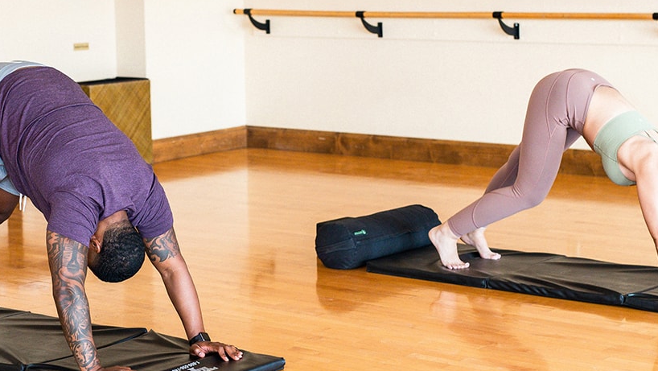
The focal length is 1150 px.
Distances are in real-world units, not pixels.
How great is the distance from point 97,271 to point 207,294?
46.0 inches

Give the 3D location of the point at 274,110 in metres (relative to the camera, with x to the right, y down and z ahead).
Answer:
(-0.37, -0.51, 7.78)

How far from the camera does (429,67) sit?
7048 mm

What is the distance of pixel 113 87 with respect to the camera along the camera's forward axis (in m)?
6.73

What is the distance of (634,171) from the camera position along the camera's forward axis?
373 cm

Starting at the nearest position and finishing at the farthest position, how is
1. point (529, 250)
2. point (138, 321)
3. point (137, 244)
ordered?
point (137, 244) < point (138, 321) < point (529, 250)

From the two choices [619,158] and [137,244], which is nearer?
[137,244]

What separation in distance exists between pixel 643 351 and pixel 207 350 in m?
1.27

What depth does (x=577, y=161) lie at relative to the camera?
6.58 m

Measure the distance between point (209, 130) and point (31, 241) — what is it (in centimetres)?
276

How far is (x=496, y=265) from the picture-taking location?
14.1 feet

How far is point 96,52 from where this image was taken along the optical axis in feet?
23.2

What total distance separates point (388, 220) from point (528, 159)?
0.71m

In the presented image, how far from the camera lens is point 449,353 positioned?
333cm

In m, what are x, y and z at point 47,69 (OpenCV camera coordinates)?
(-0.81, -0.33, 3.28)

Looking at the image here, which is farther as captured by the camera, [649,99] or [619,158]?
[649,99]

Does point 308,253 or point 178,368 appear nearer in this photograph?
point 178,368

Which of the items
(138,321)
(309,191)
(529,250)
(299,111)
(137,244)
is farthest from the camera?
(299,111)

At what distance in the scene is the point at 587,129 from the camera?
398cm

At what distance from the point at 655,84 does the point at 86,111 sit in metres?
4.00

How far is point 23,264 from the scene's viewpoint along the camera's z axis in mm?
4549

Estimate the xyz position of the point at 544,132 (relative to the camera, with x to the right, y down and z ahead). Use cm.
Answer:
(76, -19, 403)

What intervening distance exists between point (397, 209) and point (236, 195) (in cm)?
162
